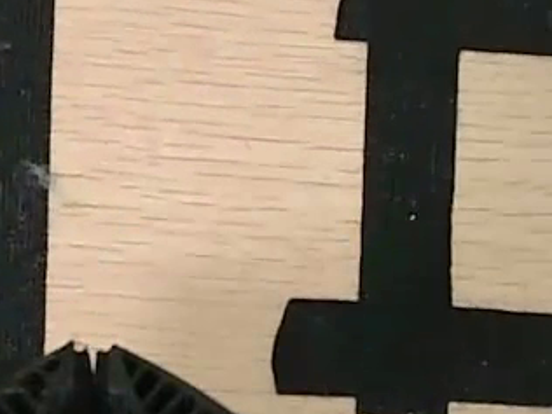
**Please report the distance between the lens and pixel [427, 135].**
Approximately 0.164m.

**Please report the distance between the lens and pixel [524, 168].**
Approximately 0.168m.

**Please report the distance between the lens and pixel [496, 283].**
Approximately 0.164m.

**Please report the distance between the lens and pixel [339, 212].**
Approximately 0.159m.

